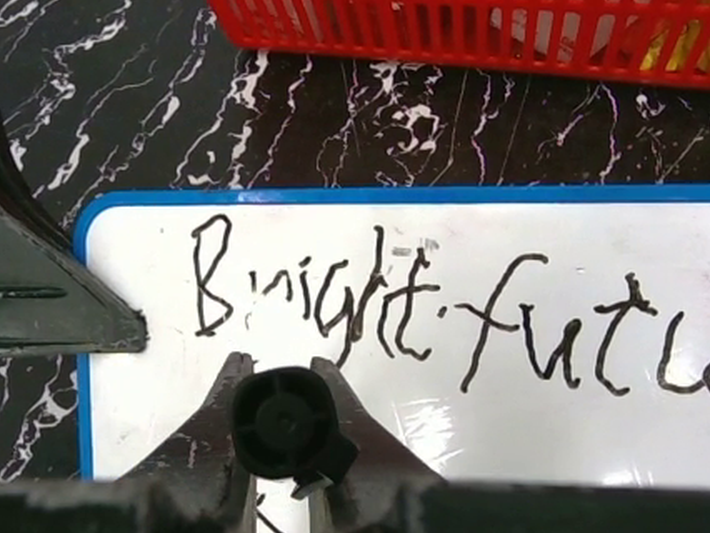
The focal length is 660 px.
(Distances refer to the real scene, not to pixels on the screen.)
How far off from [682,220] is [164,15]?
464mm

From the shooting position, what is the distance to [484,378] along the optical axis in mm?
223

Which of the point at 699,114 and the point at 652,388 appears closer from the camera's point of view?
the point at 652,388

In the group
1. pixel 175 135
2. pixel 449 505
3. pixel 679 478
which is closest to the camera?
pixel 449 505

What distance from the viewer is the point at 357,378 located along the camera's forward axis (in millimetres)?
232

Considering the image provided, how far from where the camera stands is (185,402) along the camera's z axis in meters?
0.25

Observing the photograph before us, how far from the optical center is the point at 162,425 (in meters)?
0.25

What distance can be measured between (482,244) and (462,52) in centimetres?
24.6

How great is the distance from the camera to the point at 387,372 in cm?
23.0

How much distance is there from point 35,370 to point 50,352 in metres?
0.16

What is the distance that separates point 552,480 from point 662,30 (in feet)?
0.96

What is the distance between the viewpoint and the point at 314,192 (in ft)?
0.76

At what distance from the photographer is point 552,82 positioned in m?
0.44

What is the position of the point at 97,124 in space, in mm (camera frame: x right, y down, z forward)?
(-195, -108, 482)

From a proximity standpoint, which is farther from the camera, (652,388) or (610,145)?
(610,145)

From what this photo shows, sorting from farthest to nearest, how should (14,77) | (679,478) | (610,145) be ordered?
(14,77) > (610,145) > (679,478)

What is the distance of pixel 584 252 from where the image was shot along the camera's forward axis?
8.45 inches

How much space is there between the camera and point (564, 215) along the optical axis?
8.47 inches

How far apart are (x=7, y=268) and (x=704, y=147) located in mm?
371

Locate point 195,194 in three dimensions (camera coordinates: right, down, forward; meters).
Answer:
(-0.060, -0.027, 0.242)

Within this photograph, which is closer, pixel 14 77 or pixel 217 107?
pixel 217 107

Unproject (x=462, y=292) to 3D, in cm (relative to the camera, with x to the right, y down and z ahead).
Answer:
(3.5, 0.9, 22.3)

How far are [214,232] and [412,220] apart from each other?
73 millimetres
